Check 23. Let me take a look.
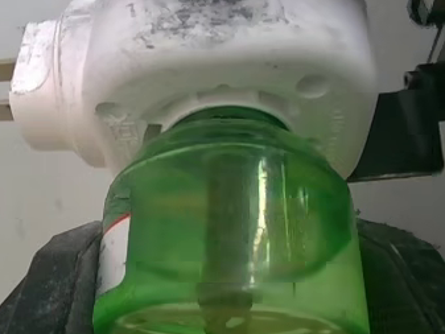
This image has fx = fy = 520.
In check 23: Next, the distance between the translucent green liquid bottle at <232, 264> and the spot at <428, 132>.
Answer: 72 mm
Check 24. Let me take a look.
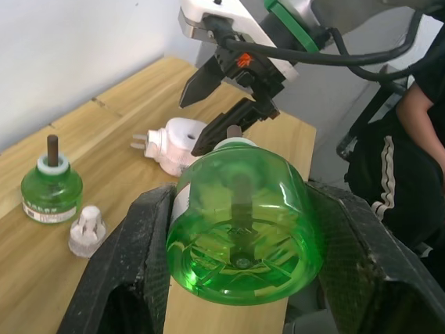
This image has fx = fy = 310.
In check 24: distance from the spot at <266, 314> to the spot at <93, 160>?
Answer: 222 mm
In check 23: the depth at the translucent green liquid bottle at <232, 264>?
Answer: 65 mm
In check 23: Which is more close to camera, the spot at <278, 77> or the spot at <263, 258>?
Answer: The spot at <263, 258>
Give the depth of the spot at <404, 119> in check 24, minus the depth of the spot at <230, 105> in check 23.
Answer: 872 mm
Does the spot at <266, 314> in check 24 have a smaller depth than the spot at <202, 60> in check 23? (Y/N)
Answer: N
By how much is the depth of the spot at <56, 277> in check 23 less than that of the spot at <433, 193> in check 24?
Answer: 816 mm
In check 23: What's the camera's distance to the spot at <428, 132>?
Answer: 119 mm
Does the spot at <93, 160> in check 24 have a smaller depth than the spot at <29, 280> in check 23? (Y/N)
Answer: N
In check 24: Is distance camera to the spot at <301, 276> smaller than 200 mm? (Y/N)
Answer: Y
